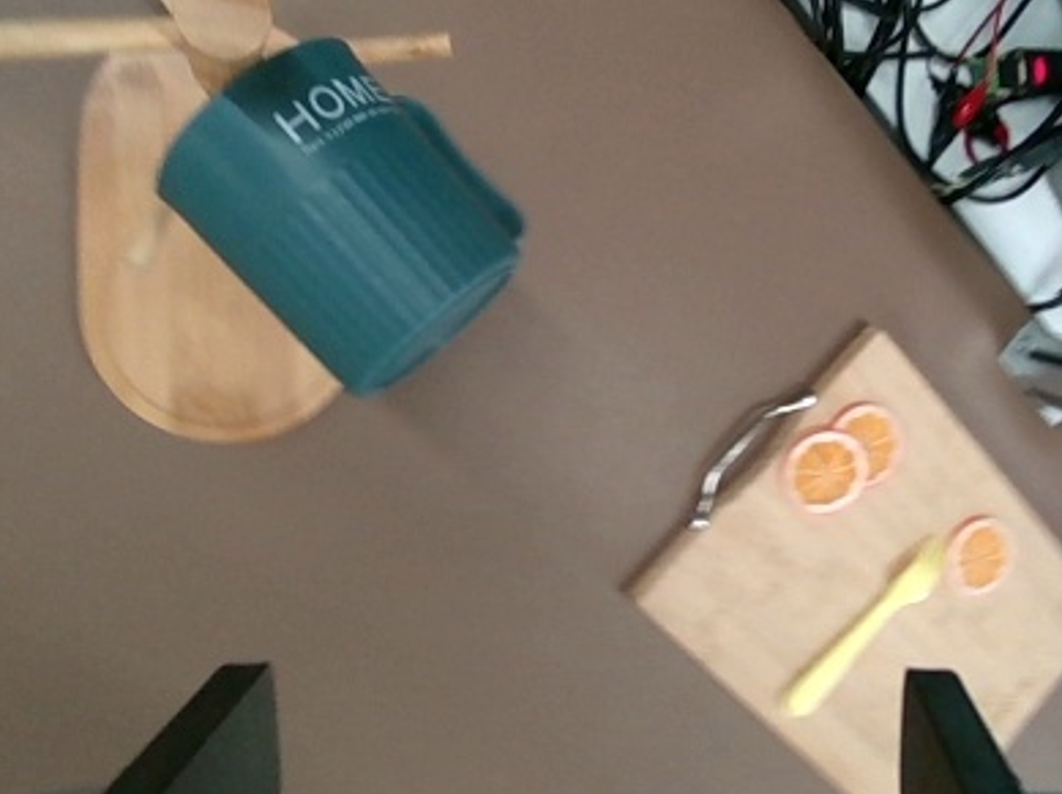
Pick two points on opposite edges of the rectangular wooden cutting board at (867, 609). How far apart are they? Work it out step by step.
Real size ≈ 23.8 cm
Endpoints: (765, 722), (995, 470)
Size in pixels = √((995 − 765)² + (722 − 470)²) = 341 px
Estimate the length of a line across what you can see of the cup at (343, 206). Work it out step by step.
Real size ≈ 8.1 cm
Endpoints: (254, 293), (433, 121)
Size in pixels = √((433 − 254)² + (293 − 121)²) = 248 px
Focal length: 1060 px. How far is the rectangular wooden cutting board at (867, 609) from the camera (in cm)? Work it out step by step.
Depth = focal length × real size ÷ size in pixels = 1060 × 23.8 ÷ 341 = 74.0 cm
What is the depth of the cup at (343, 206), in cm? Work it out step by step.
Depth = focal length × real size ÷ size in pixels = 1060 × 8.1 ÷ 248 = 34.6 cm
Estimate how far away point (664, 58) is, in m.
0.63
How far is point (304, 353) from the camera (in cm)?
56.6
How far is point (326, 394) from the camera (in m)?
0.57
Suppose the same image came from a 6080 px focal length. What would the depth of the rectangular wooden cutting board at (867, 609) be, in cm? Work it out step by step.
Depth = focal length × real size ÷ size in pixels = 6080 × 23.8 ÷ 341 = 424.4 cm
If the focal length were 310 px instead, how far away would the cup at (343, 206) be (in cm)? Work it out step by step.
Depth = focal length × real size ÷ size in pixels = 310 × 8.1 ÷ 248 = 10.1 cm
